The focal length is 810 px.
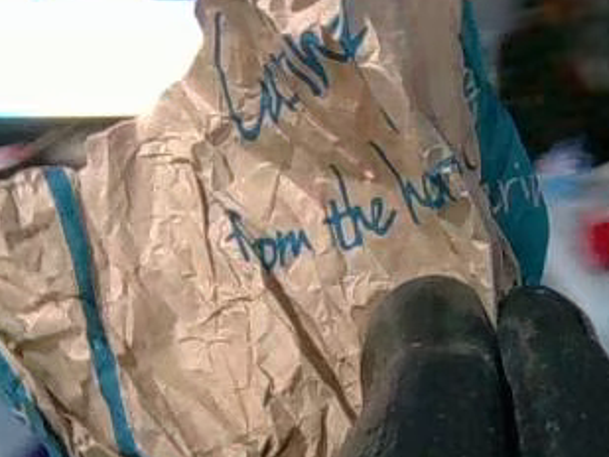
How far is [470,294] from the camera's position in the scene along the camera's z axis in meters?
0.090

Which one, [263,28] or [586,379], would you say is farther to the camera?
[263,28]

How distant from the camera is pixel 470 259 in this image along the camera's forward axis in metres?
0.109

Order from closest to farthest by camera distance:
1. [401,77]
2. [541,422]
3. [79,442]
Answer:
[541,422] < [401,77] < [79,442]

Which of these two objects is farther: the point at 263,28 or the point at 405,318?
the point at 263,28

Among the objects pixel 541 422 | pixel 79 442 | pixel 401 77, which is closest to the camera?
pixel 541 422

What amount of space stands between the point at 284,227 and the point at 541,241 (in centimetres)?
4.4

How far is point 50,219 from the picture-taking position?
0.497 ft

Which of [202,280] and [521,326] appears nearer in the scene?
[521,326]

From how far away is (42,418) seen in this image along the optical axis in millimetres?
140

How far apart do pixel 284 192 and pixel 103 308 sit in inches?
1.52

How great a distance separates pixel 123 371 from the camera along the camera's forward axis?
0.139m

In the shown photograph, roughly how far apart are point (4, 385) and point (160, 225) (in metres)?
0.037

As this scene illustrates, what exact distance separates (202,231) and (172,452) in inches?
1.45

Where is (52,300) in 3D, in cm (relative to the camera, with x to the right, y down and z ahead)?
(-4.3, 1.3, 14.7)

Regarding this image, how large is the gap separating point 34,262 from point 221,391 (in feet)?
0.144

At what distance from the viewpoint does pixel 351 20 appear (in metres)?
0.113

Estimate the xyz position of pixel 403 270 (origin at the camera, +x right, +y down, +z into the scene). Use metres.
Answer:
(0.015, 0.006, 0.117)

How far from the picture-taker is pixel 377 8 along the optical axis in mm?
113

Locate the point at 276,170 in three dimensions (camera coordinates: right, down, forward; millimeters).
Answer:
(-4, -9, 133)

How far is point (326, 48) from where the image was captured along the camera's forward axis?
11.6cm

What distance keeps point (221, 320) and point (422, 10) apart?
59 mm

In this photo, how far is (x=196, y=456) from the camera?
12.7cm
